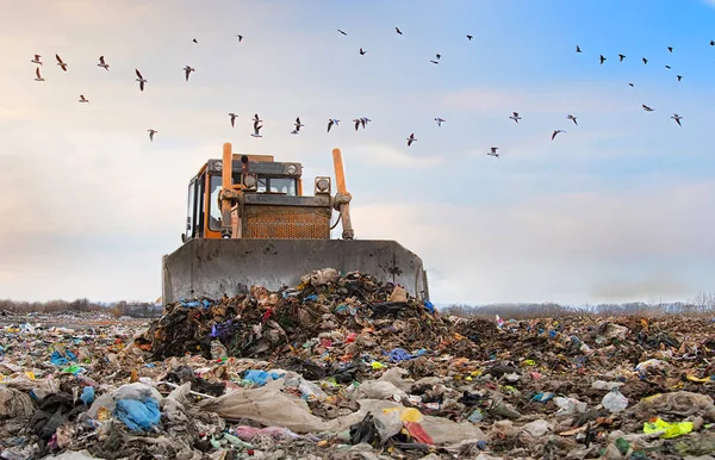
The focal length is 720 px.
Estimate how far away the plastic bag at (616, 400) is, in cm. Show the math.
Edges: (605, 394), (623, 410)
Actual size ≈ 14.8 cm
Size in the image = sqrt((623 - 605)^2 + (410 - 394)^2) = 24 px
Depth = focal length * actual size / size in the image = 720 * 14.8 / 24 = 444.0 cm
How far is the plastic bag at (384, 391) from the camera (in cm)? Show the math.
Edges: (355, 392), (406, 394)
Actual size ≈ 34.7 cm
Size in the image = sqrt((406 - 355)^2 + (394 - 392)^2) = 51 px
Depth = focal length * actual size / size in the image = 720 * 34.7 / 51 = 489.9 cm
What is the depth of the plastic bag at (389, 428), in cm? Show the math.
Edges: (384, 409), (393, 436)
Actual size ≈ 15.5 cm
Size in the image = sqrt((393 - 384)^2 + (436 - 409)^2) = 28 px
Depth = focal length * actual size / size in the image = 720 * 15.5 / 28 = 398.6 cm
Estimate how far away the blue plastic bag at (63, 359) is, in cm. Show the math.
Edges: (50, 359), (76, 357)
Actual size ≈ 27.9 cm
Size in the image = sqrt((76 - 50)^2 + (359 - 357)^2) = 26 px
Depth = focal length * actual size / size in the image = 720 * 27.9 / 26 = 772.6 cm
